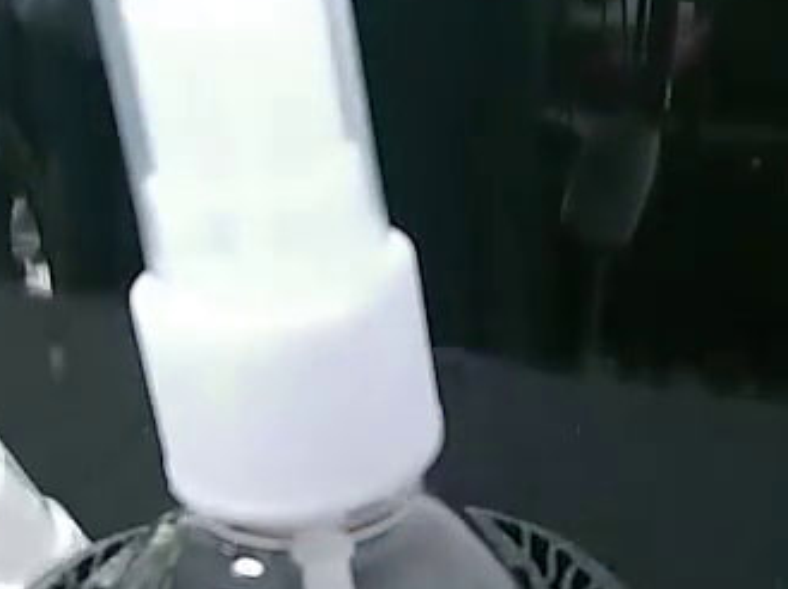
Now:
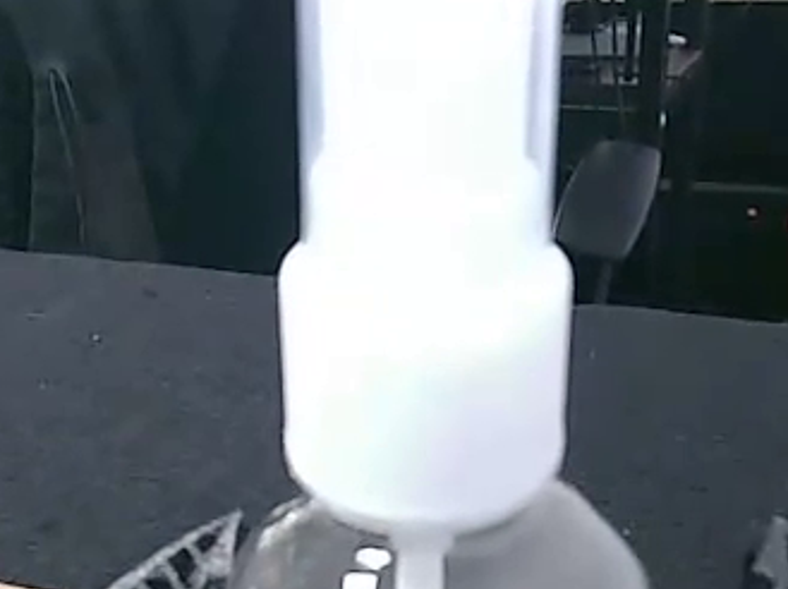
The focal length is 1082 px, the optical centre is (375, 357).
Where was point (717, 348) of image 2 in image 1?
[676, 421]
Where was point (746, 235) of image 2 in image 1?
[749, 185]
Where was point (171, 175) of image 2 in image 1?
hidden
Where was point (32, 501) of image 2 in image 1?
hidden
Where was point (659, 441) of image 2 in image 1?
[627, 505]
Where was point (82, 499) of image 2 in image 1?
hidden
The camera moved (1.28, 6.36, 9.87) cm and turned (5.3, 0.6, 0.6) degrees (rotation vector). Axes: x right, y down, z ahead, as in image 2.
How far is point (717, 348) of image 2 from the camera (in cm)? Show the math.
In image 1: (676, 421)
Lens distortion: small
Without the rotation = (676, 421) rotated by (-5.3, -0.6, -0.6) degrees = (668, 519)
Shift in y = 519 - 348 = 171 px
Pixels from centre = 519 - 357 = 162 px
Depth = (focal length × move down - pixels from centre × move ahead) / shift = (1082 × 6.36 - 162 × 9.87) / 171 = (6881.52 - 1598.94) / 171 = 5282.58 / 171 = 30.9 cm
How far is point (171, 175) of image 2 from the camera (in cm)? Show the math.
In image 1: hidden, so can't triangulate
Depth by eye ≈ 59.0 cm
